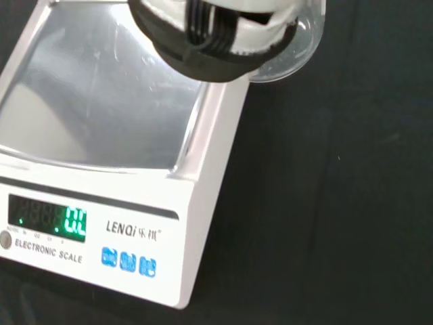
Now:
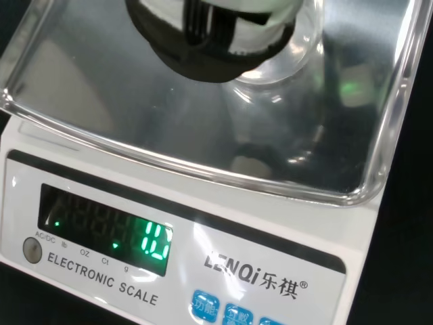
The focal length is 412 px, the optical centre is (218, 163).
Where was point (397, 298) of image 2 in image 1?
[235, 243]
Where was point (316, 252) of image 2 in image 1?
[164, 210]
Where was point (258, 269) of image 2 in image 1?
[135, 226]
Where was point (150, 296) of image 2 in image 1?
[77, 257]
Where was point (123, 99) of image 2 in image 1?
[52, 134]
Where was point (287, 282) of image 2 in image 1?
[151, 231]
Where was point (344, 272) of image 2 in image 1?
[178, 219]
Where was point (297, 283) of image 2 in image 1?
[156, 231]
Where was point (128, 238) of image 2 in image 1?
[63, 223]
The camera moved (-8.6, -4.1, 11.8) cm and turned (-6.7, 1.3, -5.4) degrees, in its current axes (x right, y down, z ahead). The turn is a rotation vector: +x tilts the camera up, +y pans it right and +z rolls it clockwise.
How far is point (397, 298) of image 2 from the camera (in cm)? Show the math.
Match in image 1: (235, 243)
Lens distortion: small
Without the rotation = (235, 243) rotated by (6.7, -1.3, 5.4) degrees = (220, 195)
Disparity in x = 220 − 397 = -177 px
Pixels from centre = 220 − 218 = 2 px
Depth = (focal length × move right − pixels from centre × move ahead) ÷ disparity = (412 × (-8.6) − 2 × 11.8) ÷ (-177) = (-3543.2 − 23.6) ÷ (-177) = -3566.8 ÷ (-177) = 20.2 cm
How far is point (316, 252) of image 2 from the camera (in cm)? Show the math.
Match in image 1: (164, 210)
Lens distortion: small
Without the rotation = (164, 210) rotated by (6.7, -1.3, 5.4) degrees = (153, 156)
Disparity in x = 153 − 316 = -163 px
Pixels from centre = 153 − 218 = -65 px
Depth = (focal length × move right − pixels from centre × move ahead) ÷ disparity = (412 × (-8.6) − (-65) × 11.8) ÷ (-163) = (-3543.2 − (-767)) ÷ (-163) = -2776.2 ÷ (-163) = 17.0 cm
